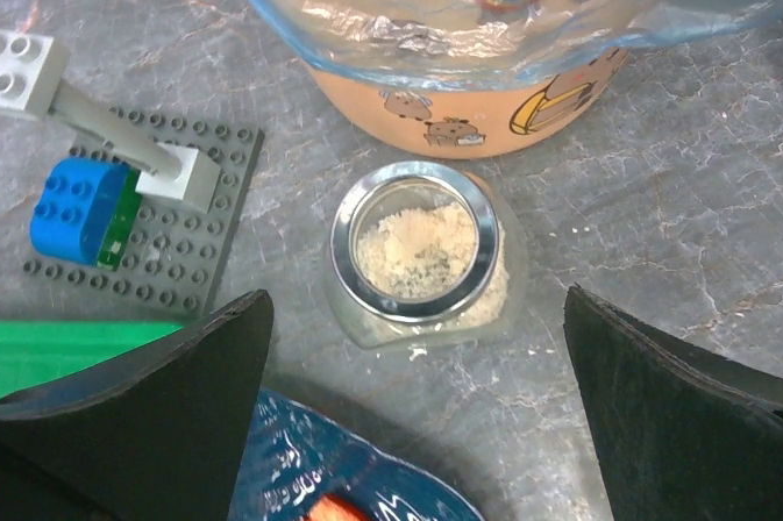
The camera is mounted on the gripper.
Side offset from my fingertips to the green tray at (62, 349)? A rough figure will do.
left 0.20 meters
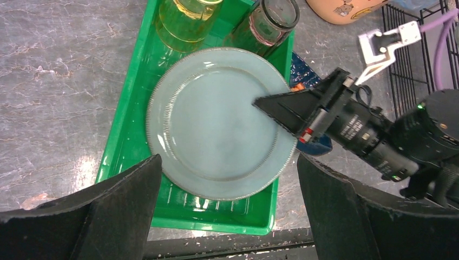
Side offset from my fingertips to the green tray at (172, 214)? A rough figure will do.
left 0.08 meters
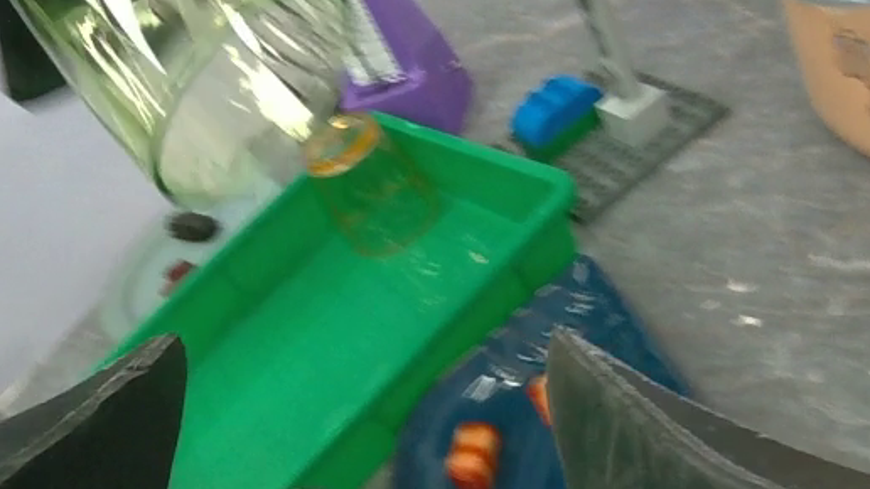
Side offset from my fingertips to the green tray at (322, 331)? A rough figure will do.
left 0.03 meters
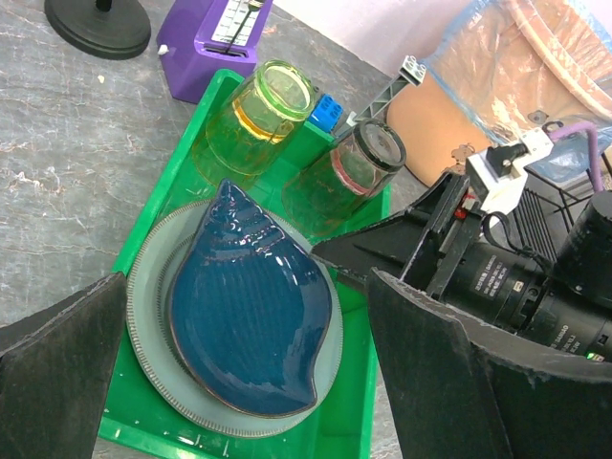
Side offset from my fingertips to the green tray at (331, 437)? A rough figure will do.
right 0.07 meters
